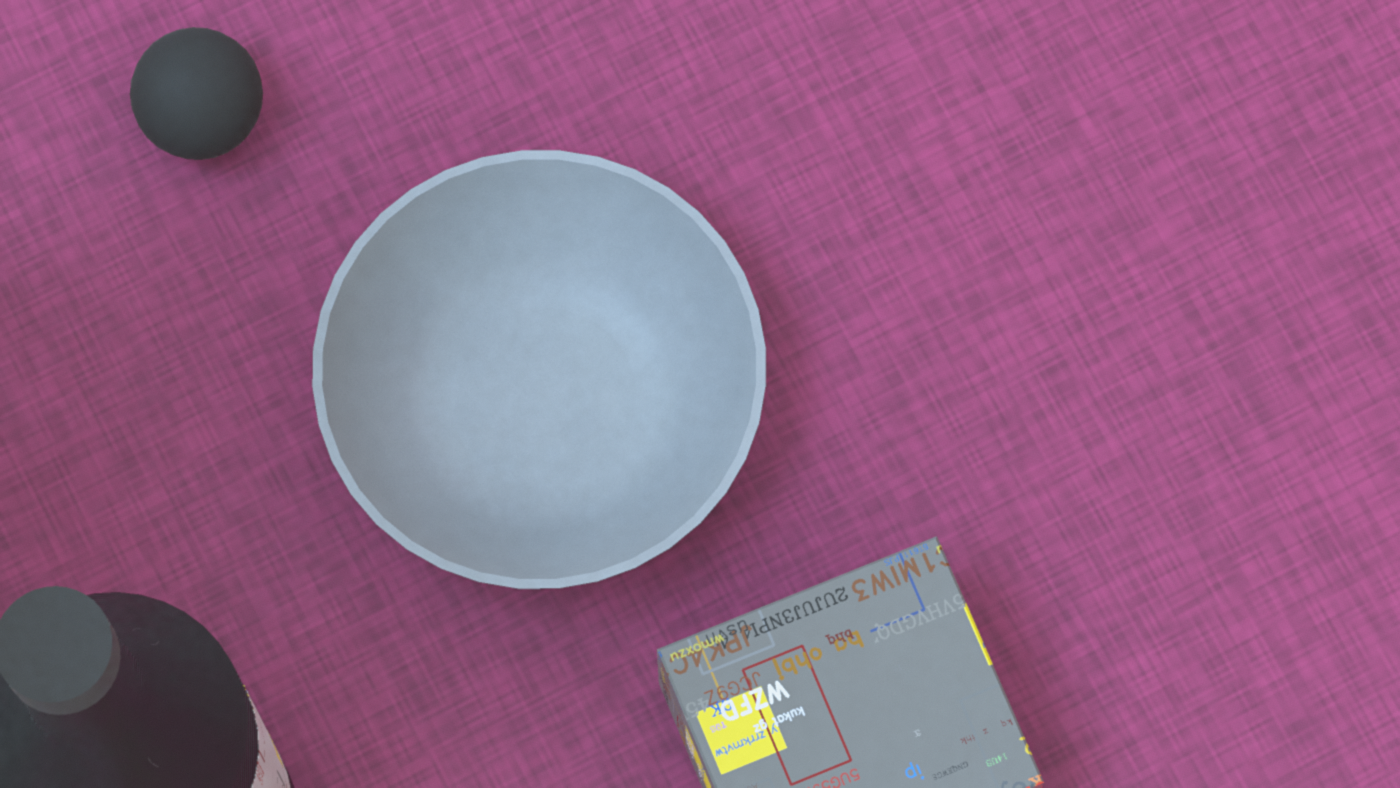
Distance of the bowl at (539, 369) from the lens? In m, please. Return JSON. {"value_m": 1.51}
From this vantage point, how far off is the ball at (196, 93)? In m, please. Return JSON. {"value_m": 1.49}
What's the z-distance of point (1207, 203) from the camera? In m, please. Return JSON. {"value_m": 1.53}
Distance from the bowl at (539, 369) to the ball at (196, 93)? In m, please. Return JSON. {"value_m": 0.14}
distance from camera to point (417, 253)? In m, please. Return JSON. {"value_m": 1.50}
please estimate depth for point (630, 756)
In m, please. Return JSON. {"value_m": 1.48}
